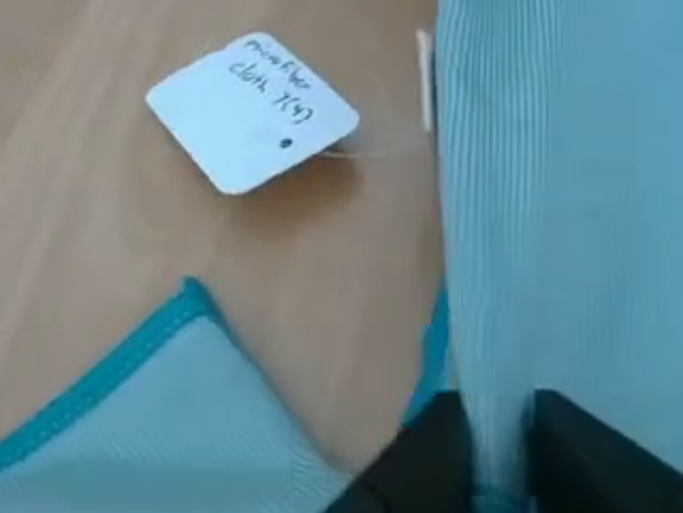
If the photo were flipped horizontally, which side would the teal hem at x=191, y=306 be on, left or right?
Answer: right
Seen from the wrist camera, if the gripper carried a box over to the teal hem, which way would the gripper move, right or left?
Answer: left
